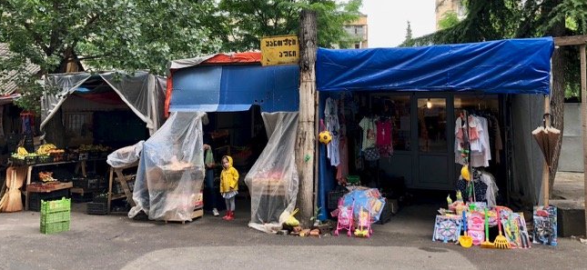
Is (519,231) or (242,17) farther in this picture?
(242,17)

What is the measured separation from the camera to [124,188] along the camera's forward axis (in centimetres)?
912

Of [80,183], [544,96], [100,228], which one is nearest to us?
[544,96]

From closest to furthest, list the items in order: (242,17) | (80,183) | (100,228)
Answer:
(100,228) → (80,183) → (242,17)

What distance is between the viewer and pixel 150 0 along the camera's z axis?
36.3 ft

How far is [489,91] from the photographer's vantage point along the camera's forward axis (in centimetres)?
672

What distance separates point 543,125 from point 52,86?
9958 millimetres

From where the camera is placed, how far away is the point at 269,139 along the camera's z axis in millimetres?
8116

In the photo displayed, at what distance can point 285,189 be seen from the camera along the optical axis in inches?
303

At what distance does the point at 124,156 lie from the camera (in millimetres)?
9009

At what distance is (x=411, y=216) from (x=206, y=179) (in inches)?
168

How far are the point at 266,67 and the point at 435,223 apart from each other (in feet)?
13.4

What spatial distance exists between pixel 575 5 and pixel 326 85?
14.5 feet

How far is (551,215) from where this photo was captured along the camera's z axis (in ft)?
21.5

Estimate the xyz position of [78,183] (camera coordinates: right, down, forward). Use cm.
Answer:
(-509, 114, 1058)

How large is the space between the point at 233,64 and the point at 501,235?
5.52 metres

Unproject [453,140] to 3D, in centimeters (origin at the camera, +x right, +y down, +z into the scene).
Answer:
(372, 13, 1038)

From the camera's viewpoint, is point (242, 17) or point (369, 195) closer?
point (369, 195)

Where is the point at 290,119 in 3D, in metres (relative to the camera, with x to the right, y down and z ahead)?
(-0.05, -0.28, 8.02)

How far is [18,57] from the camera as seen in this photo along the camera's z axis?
1002 cm

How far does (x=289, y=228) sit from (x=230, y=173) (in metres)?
1.83

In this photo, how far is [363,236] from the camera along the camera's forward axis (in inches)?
281

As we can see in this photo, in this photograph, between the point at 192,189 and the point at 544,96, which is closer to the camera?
the point at 544,96
